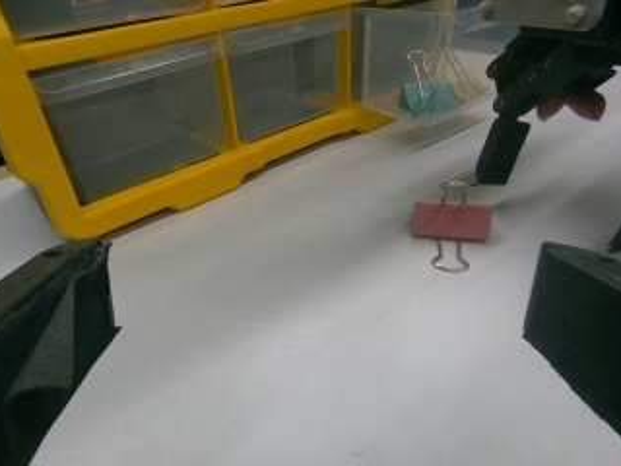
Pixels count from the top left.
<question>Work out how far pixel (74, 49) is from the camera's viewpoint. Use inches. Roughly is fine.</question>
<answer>8 in</answer>
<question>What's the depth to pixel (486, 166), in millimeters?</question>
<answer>277 mm</answer>
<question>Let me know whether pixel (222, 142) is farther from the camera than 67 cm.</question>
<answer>No</answer>
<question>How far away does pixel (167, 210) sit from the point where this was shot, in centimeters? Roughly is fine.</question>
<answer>30 cm</answer>
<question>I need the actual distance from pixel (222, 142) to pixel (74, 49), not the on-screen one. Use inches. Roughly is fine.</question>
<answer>5 in</answer>
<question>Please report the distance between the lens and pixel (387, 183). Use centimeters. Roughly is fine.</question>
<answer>32 cm</answer>
